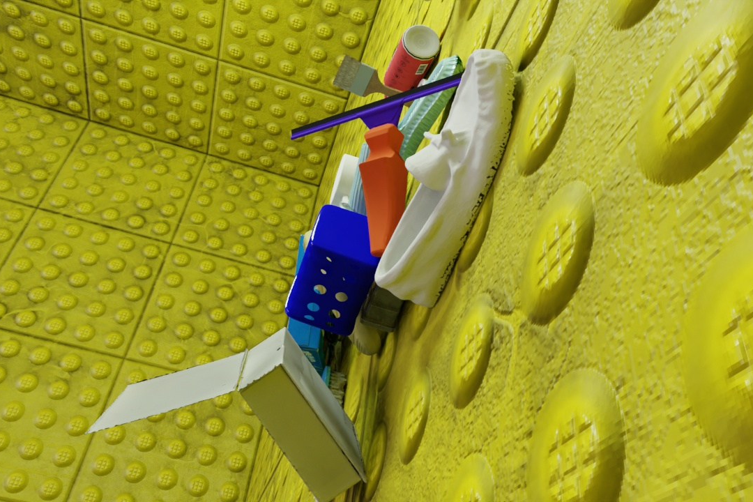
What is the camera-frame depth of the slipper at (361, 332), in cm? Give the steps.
Edges: (303, 239), (381, 350)
True span across the line of sight ~ 17.8 cm
Span in the image = sqrt((381 - 303)**2 + (350 - 239)**2) = 136 px
Focal length ~ 640 px
Distance from the camera = focal length * true span / span in the image = 640 * 17.8 / 136 = 83.8 cm
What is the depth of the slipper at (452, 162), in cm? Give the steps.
Edges: (504, 53), (393, 295)
True span across the line of sight ~ 24.8 cm
Span in the image = sqrt((504 - 393)**2 + (295 - 53)**2) = 266 px
Distance from the camera = focal length * true span / span in the image = 640 * 24.8 / 266 = 59.7 cm
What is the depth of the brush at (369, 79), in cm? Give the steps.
Edges: (340, 64), (399, 92)
True span across the line of sight ~ 9.1 cm
Span in the image = sqrt((399 - 340)**2 + (92 - 64)**2) = 65 px
Distance from the camera = focal length * true span / span in the image = 640 * 9.1 / 65 = 89.6 cm
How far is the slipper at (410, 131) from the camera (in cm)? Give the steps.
Edges: (460, 62), (345, 205)
True span across the line of sight ~ 22.9 cm
Span in the image = sqrt((460 - 345)**2 + (205 - 62)**2) = 184 px
Distance from the camera = focal length * true span / span in the image = 640 * 22.9 / 184 = 79.7 cm
